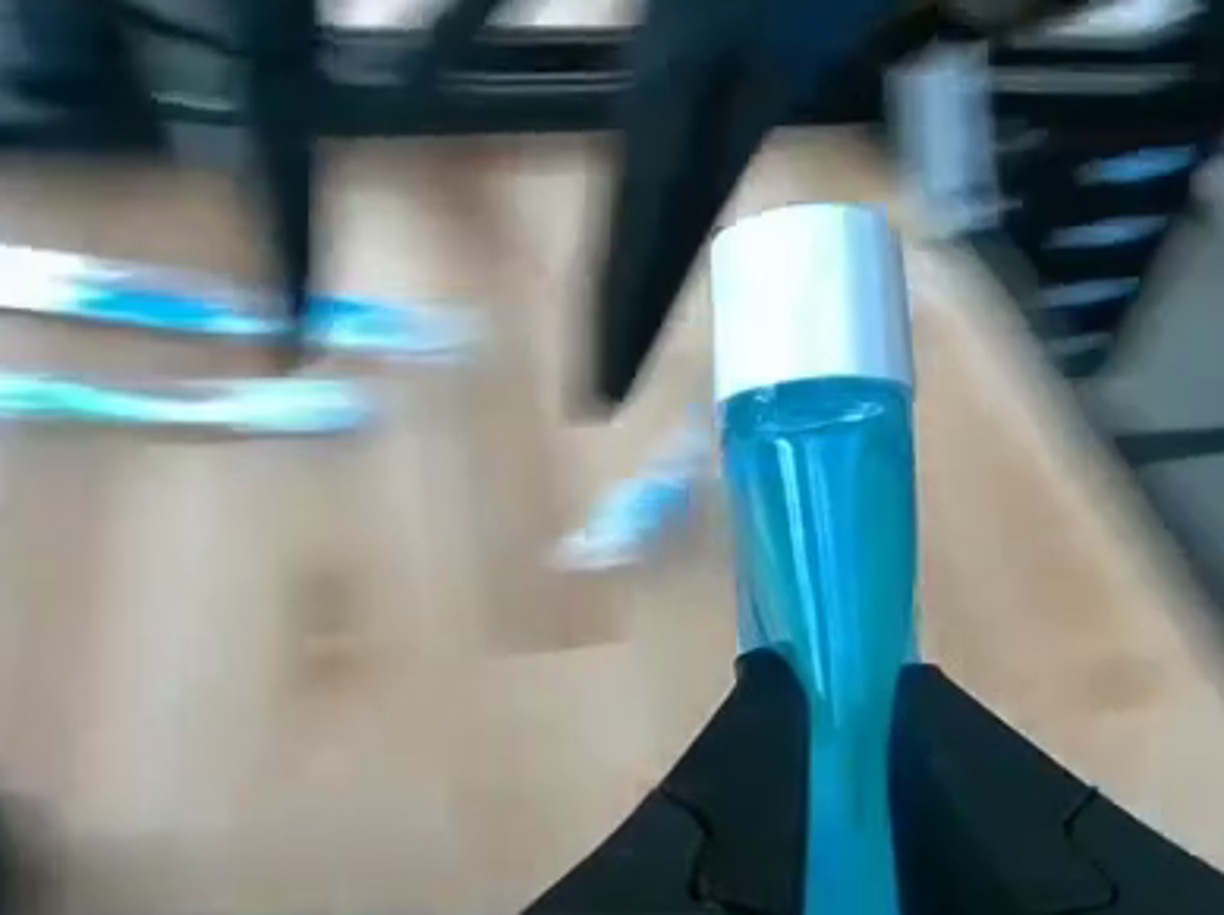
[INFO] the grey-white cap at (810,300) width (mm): 21
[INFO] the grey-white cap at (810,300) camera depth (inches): 4.3
